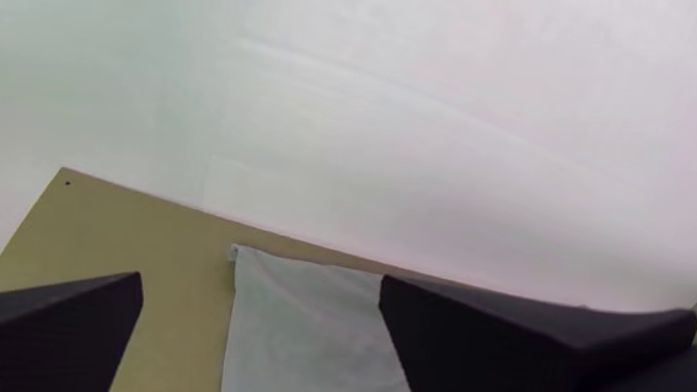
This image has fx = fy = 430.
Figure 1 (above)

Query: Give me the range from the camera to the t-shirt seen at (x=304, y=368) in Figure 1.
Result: I'd estimate 0.435 metres.
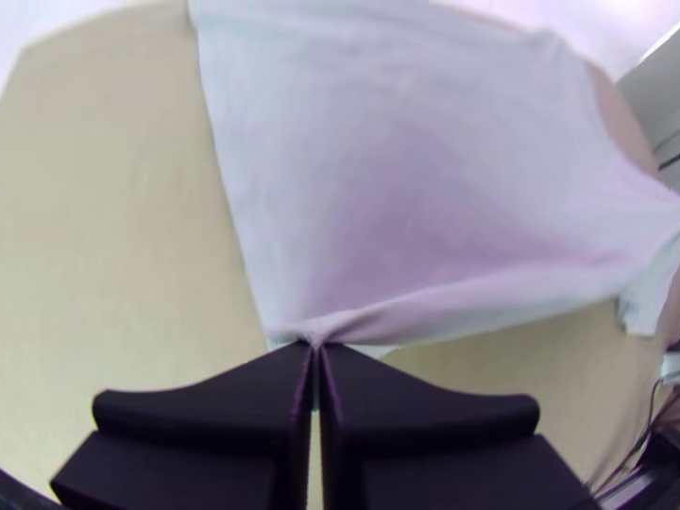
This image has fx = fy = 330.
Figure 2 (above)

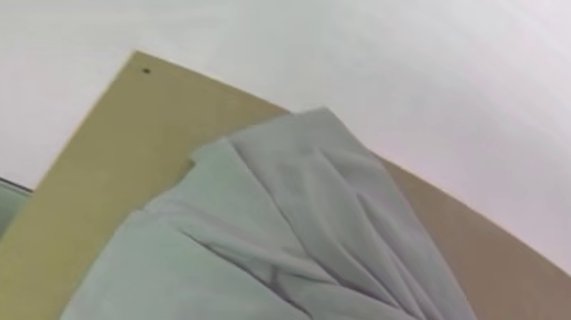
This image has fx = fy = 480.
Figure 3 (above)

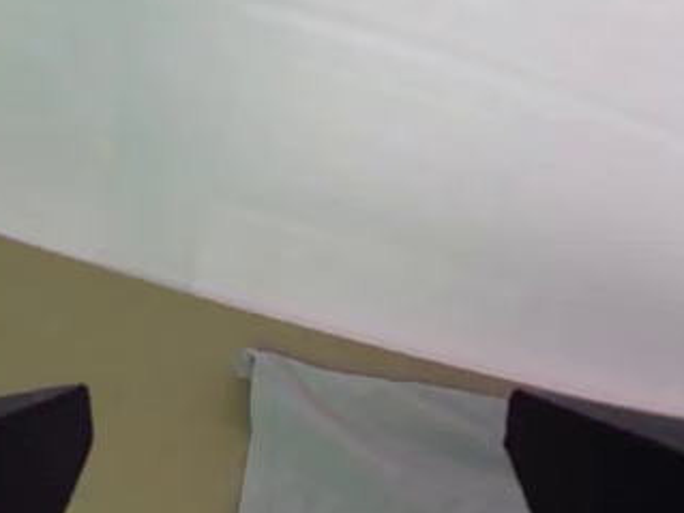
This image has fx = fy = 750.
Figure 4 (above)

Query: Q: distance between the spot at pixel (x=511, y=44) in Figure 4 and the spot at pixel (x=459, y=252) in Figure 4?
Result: Around 0.170 metres.
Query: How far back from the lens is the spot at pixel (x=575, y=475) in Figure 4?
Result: Close to 0.091 metres.
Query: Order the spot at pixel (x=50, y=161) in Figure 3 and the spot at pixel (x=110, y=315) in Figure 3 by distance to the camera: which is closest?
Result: The closer one is the spot at pixel (x=110, y=315) in Figure 3.
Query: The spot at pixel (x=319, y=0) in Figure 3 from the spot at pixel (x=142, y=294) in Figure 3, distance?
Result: approx 0.303 metres
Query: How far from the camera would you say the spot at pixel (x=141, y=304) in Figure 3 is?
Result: That's 0.315 metres.
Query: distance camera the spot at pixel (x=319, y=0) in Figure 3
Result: Maybe 0.430 metres.
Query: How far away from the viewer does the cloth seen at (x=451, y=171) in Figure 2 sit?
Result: The depth is 0.282 metres.
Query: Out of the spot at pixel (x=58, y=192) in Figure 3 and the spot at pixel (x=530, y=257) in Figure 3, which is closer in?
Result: The spot at pixel (x=58, y=192) in Figure 3 is closer.
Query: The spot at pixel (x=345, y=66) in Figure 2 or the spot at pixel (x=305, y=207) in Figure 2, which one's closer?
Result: Going with the spot at pixel (x=305, y=207) in Figure 2.
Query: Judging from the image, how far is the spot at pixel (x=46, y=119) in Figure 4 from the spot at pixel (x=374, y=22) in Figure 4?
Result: I get 0.248 metres.
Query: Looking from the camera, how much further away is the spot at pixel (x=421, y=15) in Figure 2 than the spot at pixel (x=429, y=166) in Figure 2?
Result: 0.076 metres more distance.
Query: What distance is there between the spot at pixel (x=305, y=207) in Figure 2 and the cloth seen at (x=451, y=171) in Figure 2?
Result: That's roughly 0.142 metres.
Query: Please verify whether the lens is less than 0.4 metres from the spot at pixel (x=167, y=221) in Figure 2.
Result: yes
